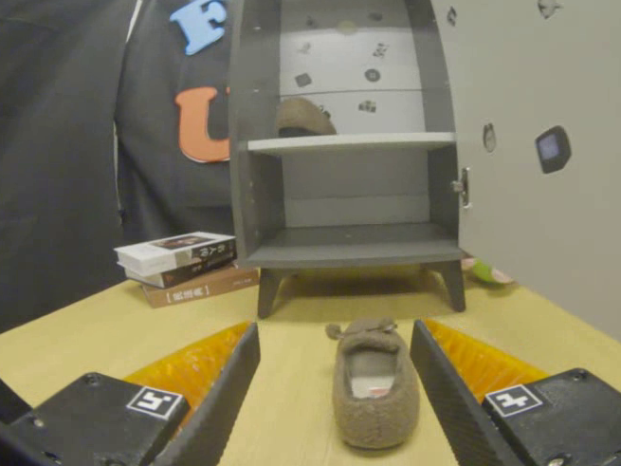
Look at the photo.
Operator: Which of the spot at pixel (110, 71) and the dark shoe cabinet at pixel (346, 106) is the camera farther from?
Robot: The spot at pixel (110, 71).
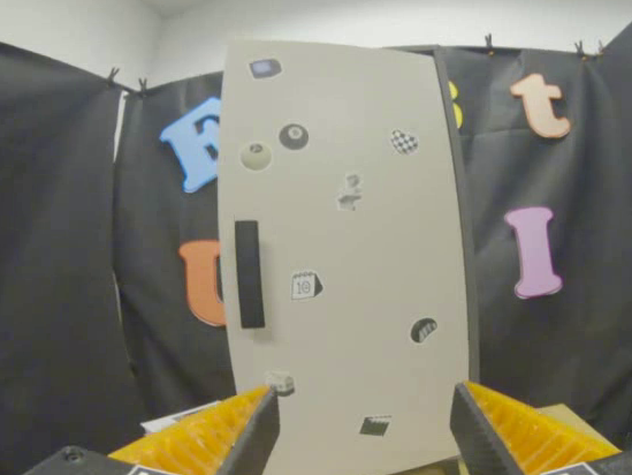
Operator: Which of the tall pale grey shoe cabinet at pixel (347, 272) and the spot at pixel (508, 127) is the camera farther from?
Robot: The spot at pixel (508, 127).
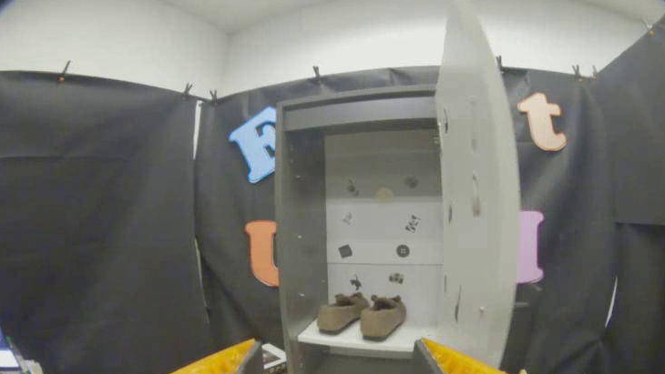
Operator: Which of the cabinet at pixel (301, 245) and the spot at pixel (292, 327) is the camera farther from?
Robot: The cabinet at pixel (301, 245).
